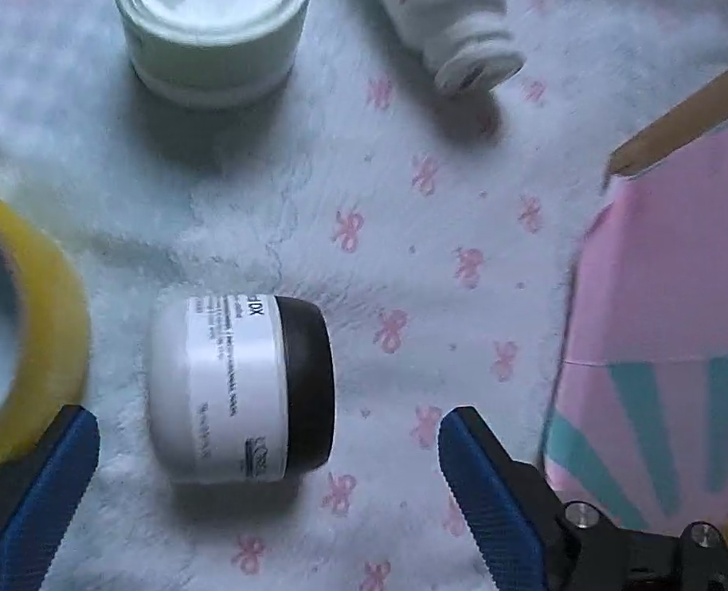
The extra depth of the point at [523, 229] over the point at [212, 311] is 66 millimeters.
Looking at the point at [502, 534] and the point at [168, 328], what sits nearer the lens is the point at [502, 534].
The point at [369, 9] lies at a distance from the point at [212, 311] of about 151 millimeters.
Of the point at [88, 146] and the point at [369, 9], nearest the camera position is the point at [88, 146].
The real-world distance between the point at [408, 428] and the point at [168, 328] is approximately 91 millimeters.
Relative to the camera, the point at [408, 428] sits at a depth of 168 millimeters.
